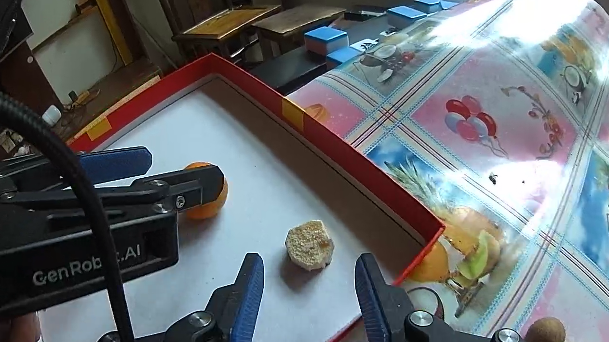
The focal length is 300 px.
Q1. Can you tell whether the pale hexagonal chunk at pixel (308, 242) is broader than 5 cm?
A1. no

